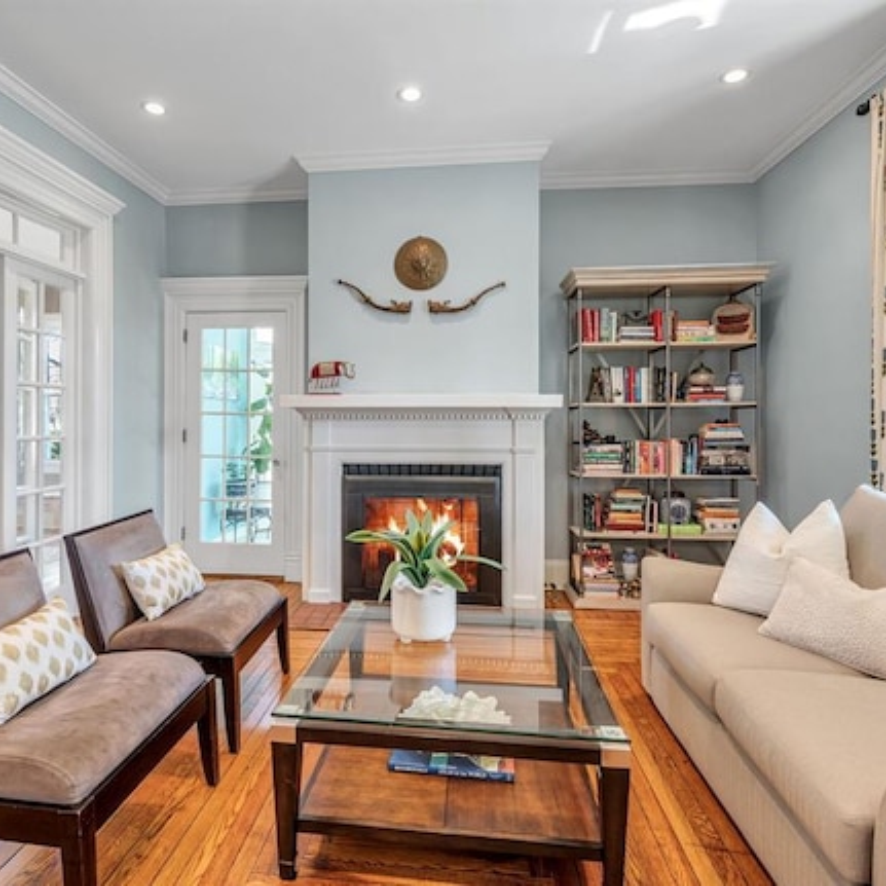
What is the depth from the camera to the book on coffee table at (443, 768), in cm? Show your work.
Edges: (387, 759), (514, 771)
Physical size parallel to the image plane ≈ 37.0 cm
Size in the image = sqrt((514 - 387)^2 + (771 - 759)^2) = 128 px
Focal length ≈ 600 px
Distance from the camera = focal length * physical size / size in the image = 600 * 37.0 / 128 = 173.4 cm
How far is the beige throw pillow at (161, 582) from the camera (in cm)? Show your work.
Edges: (130, 595), (192, 558)
Physical size parallel to the image plane ≈ 27.1 cm
Size in the image = sqrt((192 - 130)^2 + (595 - 558)^2) = 72 px
Distance from the camera = focal length * physical size / size in the image = 600 * 27.1 / 72 = 225.8 cm
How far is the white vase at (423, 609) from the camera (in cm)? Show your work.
Edges: (403, 576), (403, 643)
Physical size parallel to the image plane ≈ 22.9 cm
Size in the image = 643 - 576 = 67 px
Distance from the camera = focal length * physical size / size in the image = 600 * 22.9 / 67 = 205.1 cm
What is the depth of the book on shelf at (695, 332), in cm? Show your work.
Edges: (673, 331), (715, 331)
Physical size parallel to the image plane ≈ 26.2 cm
Size in the image = 715 - 673 = 42 px
Distance from the camera = focal length * physical size / size in the image = 600 * 26.2 / 42 = 374.3 cm
